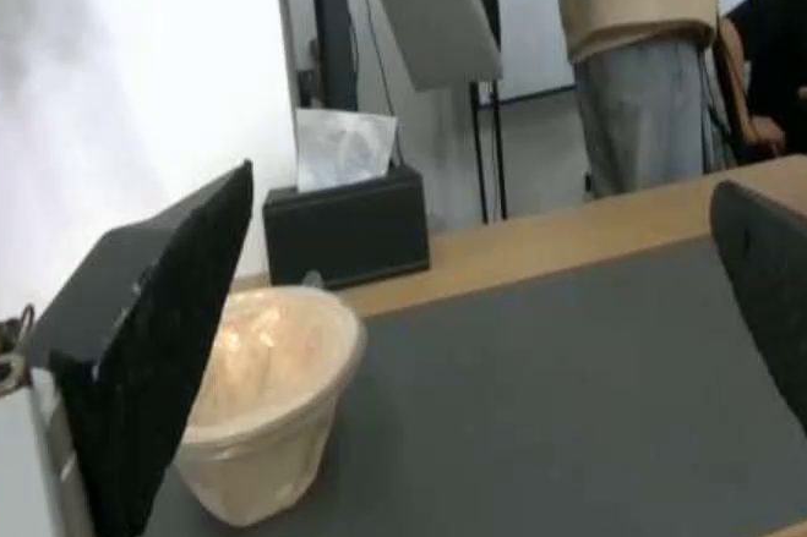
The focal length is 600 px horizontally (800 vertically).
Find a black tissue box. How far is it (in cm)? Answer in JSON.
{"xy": [355, 234], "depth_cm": 73.8}
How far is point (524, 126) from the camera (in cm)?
314.4
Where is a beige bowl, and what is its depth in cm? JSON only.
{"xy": [289, 344], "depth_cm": 46.5}
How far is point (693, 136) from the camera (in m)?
1.345
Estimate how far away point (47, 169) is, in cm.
82.3
